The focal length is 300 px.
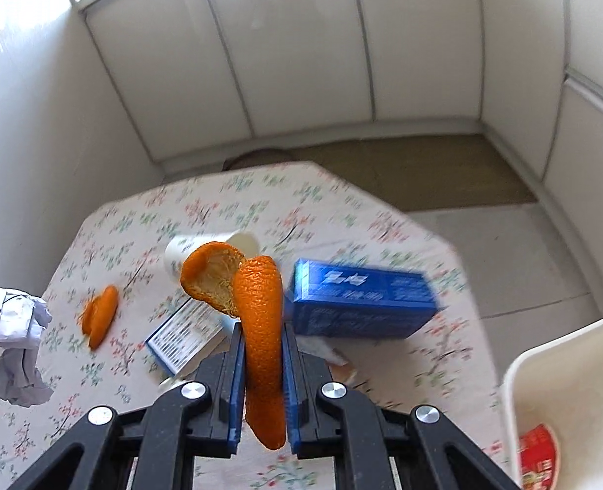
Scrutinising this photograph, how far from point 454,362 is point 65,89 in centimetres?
98.1

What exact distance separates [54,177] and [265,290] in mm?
745

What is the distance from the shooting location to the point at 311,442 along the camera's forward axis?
0.063 m

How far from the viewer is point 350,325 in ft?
0.725

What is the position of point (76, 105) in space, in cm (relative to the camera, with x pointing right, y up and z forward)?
(-60.6, 40.4, 60.4)

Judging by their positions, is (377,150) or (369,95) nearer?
(369,95)

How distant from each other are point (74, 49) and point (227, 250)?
3.093ft

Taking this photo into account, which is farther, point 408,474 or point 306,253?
point 306,253

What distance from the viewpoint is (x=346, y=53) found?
752 mm

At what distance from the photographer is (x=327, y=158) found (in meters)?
0.944

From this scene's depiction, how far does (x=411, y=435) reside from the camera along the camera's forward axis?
0.063 meters

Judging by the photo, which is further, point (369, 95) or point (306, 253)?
point (369, 95)

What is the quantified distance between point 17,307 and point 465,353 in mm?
329

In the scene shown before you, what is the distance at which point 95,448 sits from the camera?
0.043 m

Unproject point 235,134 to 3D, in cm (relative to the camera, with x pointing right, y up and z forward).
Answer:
(-21.2, 37.1, 95.3)

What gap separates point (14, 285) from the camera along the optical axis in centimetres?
40.5

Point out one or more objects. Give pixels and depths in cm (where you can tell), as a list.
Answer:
- red wrapper (537, 462)
- printed carton (184, 339): 26.1 cm
- long orange peel (260, 322): 10.2 cm

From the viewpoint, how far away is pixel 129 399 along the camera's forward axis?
238 mm
